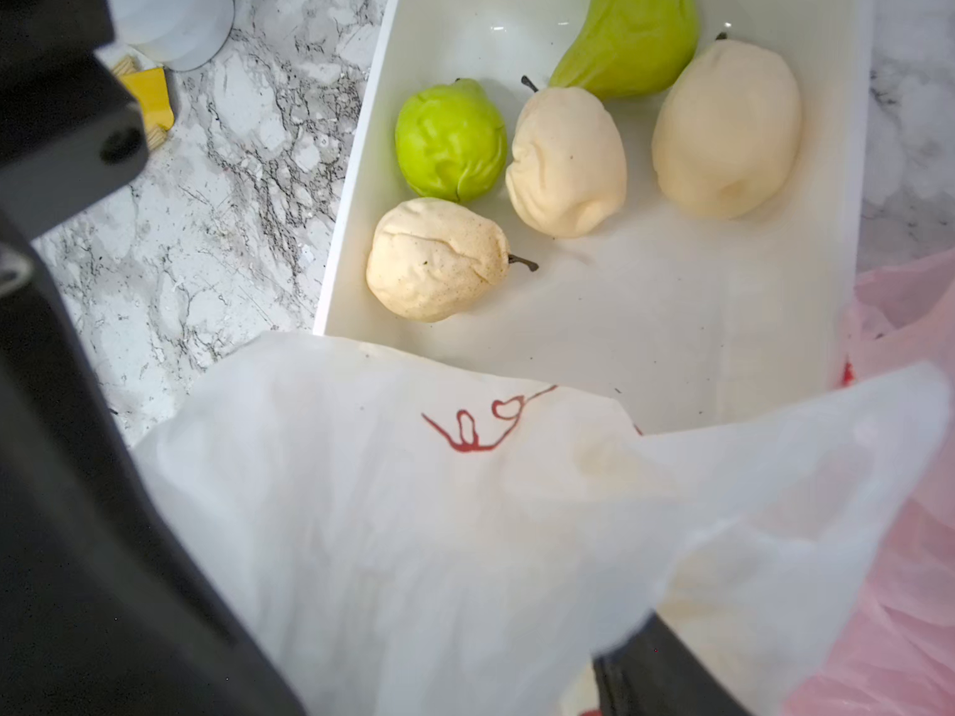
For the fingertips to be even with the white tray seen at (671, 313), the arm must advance 0.18 metres.
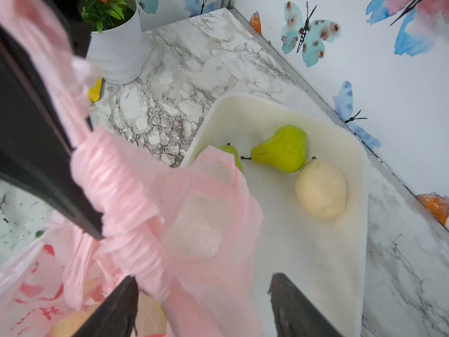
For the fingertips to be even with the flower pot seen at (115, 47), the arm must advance 0.33 metres.
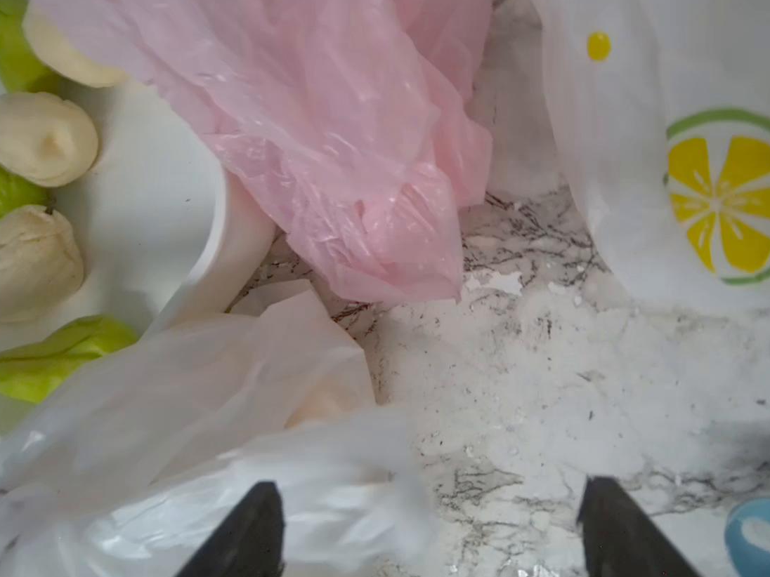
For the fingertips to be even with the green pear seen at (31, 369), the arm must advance 0.17 metres.
